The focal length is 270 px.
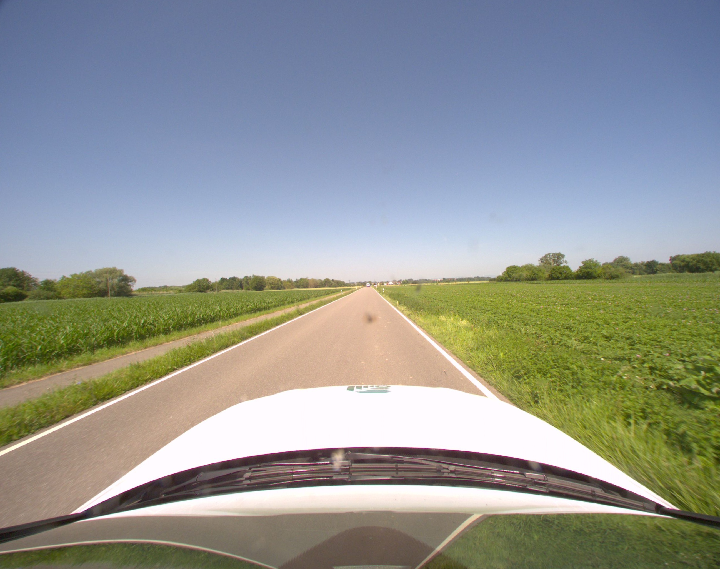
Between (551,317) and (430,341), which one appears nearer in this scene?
(430,341)

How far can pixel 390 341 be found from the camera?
720 centimetres

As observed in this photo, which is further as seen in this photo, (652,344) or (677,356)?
(652,344)

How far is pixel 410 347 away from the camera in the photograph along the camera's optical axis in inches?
258

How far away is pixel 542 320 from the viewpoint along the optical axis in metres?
9.52

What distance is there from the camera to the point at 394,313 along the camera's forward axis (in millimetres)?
14221

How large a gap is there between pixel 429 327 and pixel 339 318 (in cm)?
520

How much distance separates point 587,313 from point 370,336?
32.6 feet

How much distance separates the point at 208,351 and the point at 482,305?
14.6 m

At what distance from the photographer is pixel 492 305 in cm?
1694

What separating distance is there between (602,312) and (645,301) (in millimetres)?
8883

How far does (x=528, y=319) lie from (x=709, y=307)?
11237mm

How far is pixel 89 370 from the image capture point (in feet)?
23.3

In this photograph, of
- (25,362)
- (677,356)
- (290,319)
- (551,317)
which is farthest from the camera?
(290,319)

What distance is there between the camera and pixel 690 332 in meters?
7.06

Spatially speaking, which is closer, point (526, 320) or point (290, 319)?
point (526, 320)

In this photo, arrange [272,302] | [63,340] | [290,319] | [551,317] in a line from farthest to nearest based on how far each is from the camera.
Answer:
[272,302] → [290,319] → [551,317] → [63,340]

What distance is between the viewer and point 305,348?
22.2 ft

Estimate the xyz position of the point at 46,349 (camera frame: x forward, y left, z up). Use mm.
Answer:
(7819, 9244, -1899)

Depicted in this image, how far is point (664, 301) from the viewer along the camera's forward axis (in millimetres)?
15528

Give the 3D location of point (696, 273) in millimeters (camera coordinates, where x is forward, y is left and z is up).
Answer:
(74636, -91844, 2645)

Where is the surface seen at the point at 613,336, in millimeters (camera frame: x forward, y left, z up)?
(6728, -6206, -1322)

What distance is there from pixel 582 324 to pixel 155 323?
17490 millimetres
